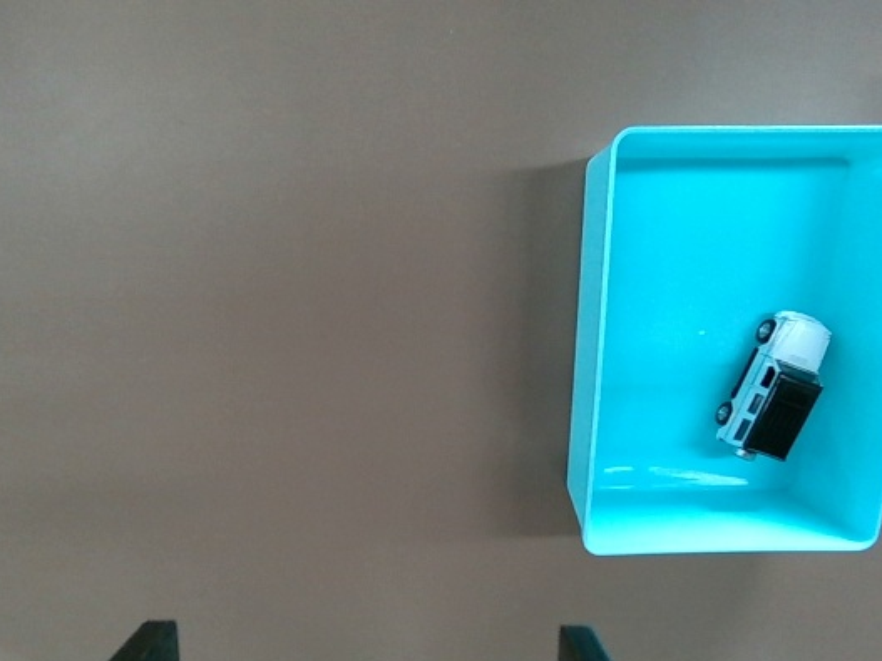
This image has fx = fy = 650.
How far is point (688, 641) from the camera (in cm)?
66.5
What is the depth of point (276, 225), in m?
0.543
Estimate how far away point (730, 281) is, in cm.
56.2
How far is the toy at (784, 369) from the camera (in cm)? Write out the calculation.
True size: about 13.2 cm
Opposite edges: (742, 456), (810, 316)
Apparent size = sqrt((810 - 742)^2 + (456 - 316)^2) = 156 px
Depth = focal length * true size / apparent size = 650 * 13.2 / 156 = 55.0 cm
